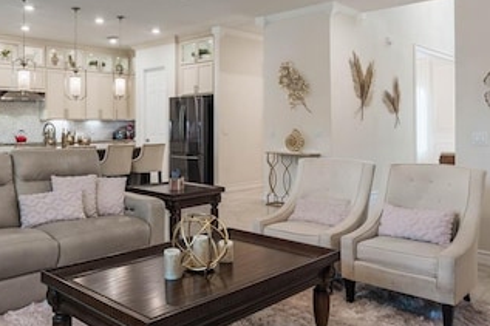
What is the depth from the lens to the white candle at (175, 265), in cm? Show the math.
Opposite edges: (173, 247), (172, 280)
True size across the view ≈ 15.7 cm
Apparent size = √((173 − 172)² + (280 − 247)²) = 33 px
Focal length ≈ 450 px
Depth = focal length × true size / apparent size = 450 × 15.7 / 33 = 214.1 cm
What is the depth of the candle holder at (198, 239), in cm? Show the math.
Opposite edges: (171, 241), (232, 241)
True size across the view ≈ 30.7 cm
Apparent size = 232 − 171 = 61 px
Depth = focal length × true size / apparent size = 450 × 30.7 / 61 = 226.5 cm
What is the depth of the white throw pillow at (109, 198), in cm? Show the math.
Opposite edges: (111, 177), (111, 215)
True size across the view ≈ 31.4 cm
Apparent size = 215 − 177 = 38 px
Depth = focal length × true size / apparent size = 450 × 31.4 / 38 = 371.8 cm
